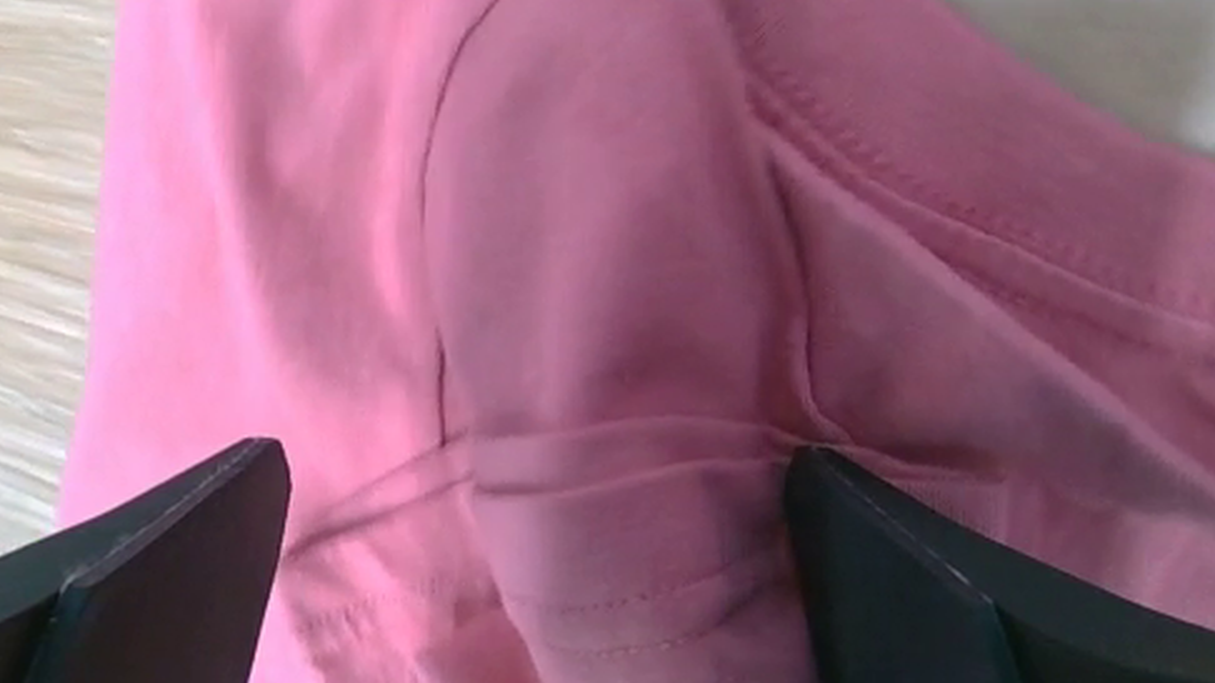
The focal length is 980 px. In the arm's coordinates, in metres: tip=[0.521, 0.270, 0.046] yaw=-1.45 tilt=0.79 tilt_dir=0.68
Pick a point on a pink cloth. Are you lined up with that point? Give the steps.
Pink cloth: at (553, 186)
Going straight down, the gripper lands at: (530, 459)
Offset right in the picture ≈ 0.003 m
Offset up in the picture ≈ 0.041 m
Picture right, in the arm's axes = (cos(yaw), sin(yaw)) = (cos(-1.45), sin(-1.45)) = (0.121, -0.993)
Picture up, in the arm's axes = (-sin(yaw), cos(yaw)) = (0.993, 0.121)
Move = offset right × picture right + offset up × picture up = 0.003 × (0.121, -0.993) + 0.041 × (0.993, 0.121) = (0.041, 0.002) m
Goal = tip + move = (0.521, 0.270) + (0.041, 0.002) = (0.562, 0.272) m
Distance to move = √(0.041² + 0.002²) = 0.041 m
Lined up (within 0.02 m)? 0.041 ≥ 0.02, so no
